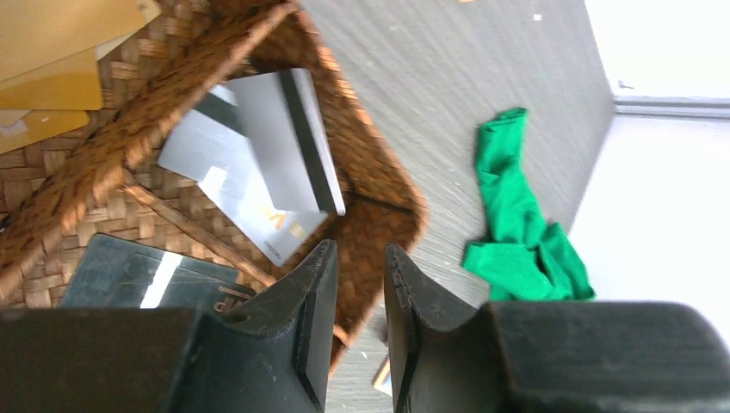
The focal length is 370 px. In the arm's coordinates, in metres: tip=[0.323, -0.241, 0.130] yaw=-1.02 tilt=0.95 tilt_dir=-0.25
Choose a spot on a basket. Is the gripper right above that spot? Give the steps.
Basket: pixel (87, 185)
Going straight down, the gripper lands at: (230, 202)
Offset right in the picture ≈ -0.078 m
Offset up in the picture ≈ 0.033 m
Picture right, in the arm's axes = (cos(yaw), sin(yaw)) = (cos(-1.02), sin(-1.02)) = (0.523, -0.852)
Picture up, in the arm's axes = (-sin(yaw), cos(yaw)) = (0.852, 0.523)
Move = offset right · picture right + offset up · picture up = -0.078 · (0.523, -0.852) + 0.033 · (0.852, 0.523) = (-0.013, 0.084) m
Goal = tip + move = (0.323, -0.241) + (-0.013, 0.084) = (0.310, -0.157) m
Length of the move = √((-0.013)² + 0.084²) = 0.085 m
Lined up (within 0.02 m)? 0.085 ≥ 0.02, so no
